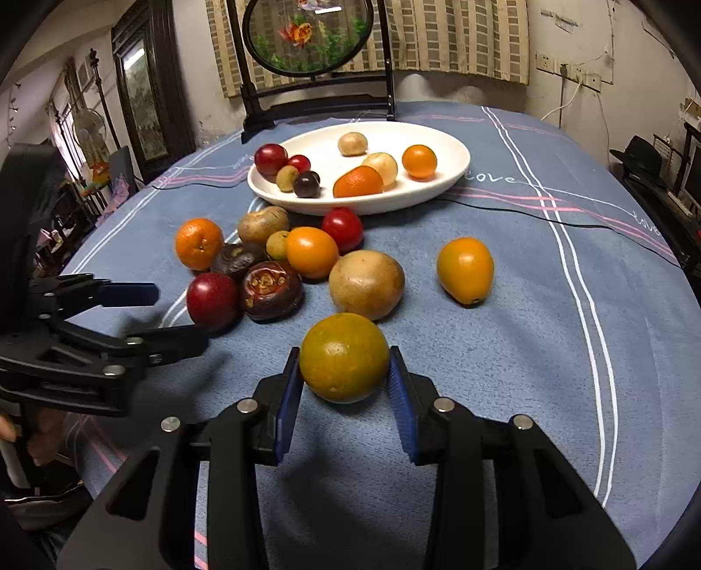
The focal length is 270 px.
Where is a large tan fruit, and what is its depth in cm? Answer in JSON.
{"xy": [366, 282], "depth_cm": 14.5}
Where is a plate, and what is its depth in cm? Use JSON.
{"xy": [390, 137], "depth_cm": 34.8}
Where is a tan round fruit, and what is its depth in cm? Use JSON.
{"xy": [383, 163], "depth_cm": 23.4}
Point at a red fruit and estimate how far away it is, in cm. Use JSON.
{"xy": [213, 293], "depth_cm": 15.2}
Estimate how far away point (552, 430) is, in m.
0.09
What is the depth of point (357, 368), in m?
0.10
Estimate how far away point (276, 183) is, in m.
0.28
